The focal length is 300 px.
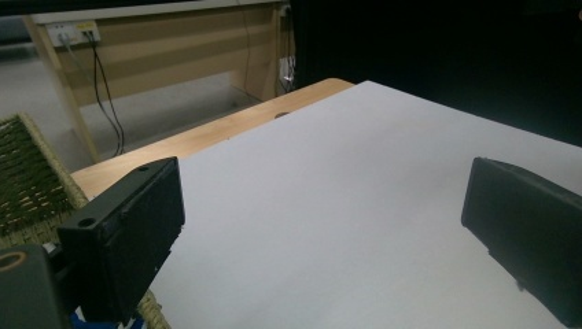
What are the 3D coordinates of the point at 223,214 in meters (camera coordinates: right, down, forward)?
(-0.080, 0.058, 0.349)

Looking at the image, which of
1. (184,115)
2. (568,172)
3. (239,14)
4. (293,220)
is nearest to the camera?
(293,220)

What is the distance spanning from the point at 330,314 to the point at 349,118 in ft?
1.211

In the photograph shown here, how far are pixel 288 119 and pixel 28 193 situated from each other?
0.372 m

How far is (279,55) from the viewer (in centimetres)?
193.2

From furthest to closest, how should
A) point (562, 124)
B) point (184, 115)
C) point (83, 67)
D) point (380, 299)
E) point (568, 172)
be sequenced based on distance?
point (184, 115) > point (83, 67) > point (562, 124) > point (568, 172) > point (380, 299)

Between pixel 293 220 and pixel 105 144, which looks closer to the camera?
pixel 293 220

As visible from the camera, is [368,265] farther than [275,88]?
No

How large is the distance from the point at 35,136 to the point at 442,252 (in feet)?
1.302

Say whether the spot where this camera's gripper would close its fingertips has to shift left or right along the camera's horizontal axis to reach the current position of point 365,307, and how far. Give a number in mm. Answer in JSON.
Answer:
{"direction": "right", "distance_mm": 56}

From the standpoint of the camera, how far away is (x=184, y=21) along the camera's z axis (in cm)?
146.9

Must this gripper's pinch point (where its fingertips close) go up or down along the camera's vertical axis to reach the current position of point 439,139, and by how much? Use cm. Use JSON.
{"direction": "up", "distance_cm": 4.5}

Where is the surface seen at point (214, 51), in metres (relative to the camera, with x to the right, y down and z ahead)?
(-0.423, -0.630, 1.647)

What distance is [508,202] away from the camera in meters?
0.076

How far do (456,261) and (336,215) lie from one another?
0.131 meters

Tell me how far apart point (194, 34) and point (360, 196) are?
1.474 m

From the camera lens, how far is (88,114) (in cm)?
199.7

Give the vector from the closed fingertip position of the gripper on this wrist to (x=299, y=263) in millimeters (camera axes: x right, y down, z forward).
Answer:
(-1, 97, 185)

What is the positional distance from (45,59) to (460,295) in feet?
5.570

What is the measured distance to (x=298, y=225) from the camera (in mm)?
338

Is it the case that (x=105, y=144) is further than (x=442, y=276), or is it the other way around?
(x=105, y=144)

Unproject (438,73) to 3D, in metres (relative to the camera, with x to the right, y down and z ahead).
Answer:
(0.426, -0.265, 0.858)

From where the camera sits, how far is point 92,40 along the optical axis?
4.113 feet

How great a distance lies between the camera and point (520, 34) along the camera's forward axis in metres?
0.647

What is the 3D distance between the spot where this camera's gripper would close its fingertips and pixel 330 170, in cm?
31.4

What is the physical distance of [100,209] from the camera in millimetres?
60

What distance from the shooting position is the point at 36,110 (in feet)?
6.586
